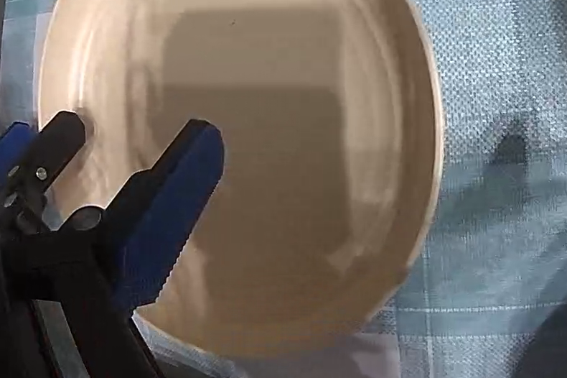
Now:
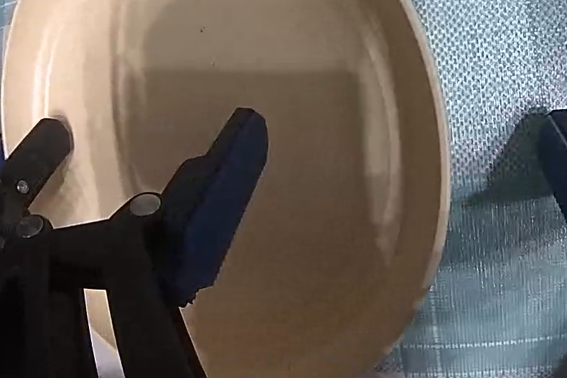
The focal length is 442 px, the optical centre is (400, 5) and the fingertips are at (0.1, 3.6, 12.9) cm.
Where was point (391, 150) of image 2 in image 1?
[394, 141]
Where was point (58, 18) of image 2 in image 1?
[96, 15]
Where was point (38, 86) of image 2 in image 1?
[74, 75]
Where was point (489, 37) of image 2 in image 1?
[481, 39]
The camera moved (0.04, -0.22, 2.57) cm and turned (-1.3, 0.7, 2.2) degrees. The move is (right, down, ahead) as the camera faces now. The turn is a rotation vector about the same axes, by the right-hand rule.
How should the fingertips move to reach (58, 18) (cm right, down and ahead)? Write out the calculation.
Same point in image 1: (96, 15)
Lens distortion: too large to triangulate
Estimated depth ≈ 15.5 cm
Right of the camera ≈ -15.4 cm
Down from the camera ≈ 0.6 cm
Offset = (right, down, depth) - fingertips = (-15.4, 0.6, 15.5) - (0.1, 3.6, 12.9) = (-15.5, -3.0, 2.6) cm
Would the fingertips close on that exact spot? no
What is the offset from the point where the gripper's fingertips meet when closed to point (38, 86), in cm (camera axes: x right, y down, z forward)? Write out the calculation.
Same point in image 1: (74, 75)
Lens distortion: too large to triangulate
Estimated depth ≈ 14.9 cm
Right of the camera ≈ -16.6 cm
Down from the camera ≈ 3.7 cm
Offset = (right, down, depth) - fingertips = (-16.6, 3.7, 14.9) - (0.1, 3.6, 12.9) = (-16.7, 0.1, 2.0) cm
Would the fingertips close on that exact spot? no
